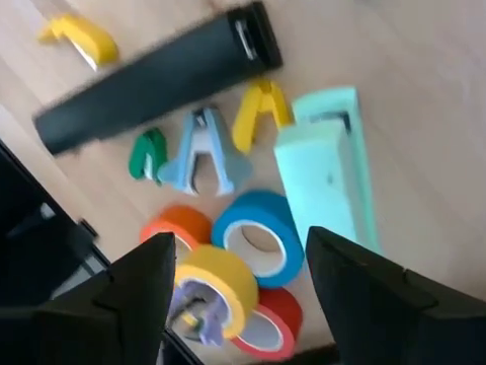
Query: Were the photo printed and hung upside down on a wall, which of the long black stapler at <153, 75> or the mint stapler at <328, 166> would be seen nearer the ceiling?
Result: The mint stapler.
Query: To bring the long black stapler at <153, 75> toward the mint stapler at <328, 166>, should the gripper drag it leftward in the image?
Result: No.
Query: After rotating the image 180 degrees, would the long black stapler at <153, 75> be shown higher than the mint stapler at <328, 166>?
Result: No.
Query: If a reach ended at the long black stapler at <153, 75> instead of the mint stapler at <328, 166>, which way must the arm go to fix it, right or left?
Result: Right.
